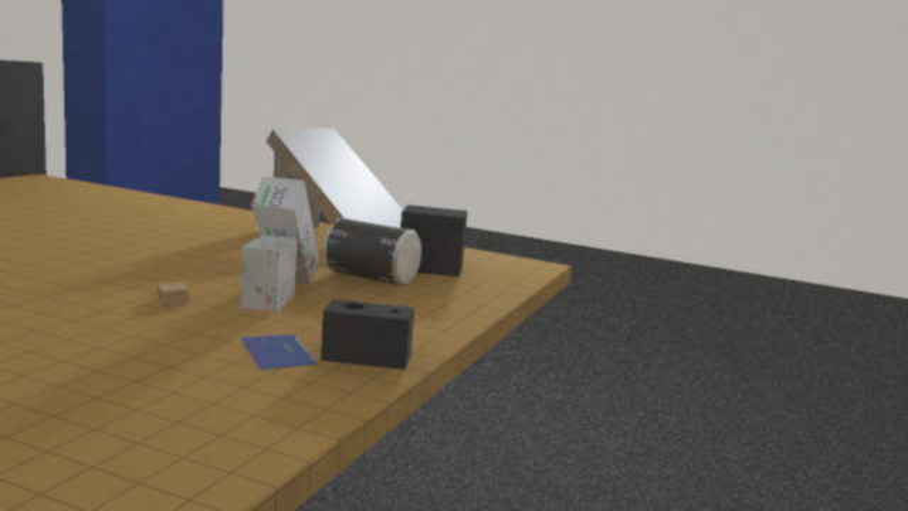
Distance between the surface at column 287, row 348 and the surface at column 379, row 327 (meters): 0.102
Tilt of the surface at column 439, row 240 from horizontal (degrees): 90
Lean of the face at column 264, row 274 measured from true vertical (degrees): 0
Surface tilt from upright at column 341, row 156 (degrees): 54
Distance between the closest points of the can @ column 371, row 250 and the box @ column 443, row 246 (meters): 0.022
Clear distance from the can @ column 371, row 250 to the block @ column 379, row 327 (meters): 0.222
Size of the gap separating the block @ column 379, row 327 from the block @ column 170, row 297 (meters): 0.198
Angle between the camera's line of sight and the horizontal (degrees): 13
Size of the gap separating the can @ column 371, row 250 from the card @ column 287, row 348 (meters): 0.215
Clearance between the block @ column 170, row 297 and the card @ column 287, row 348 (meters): 0.126
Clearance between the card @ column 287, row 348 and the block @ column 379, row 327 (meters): 0.005
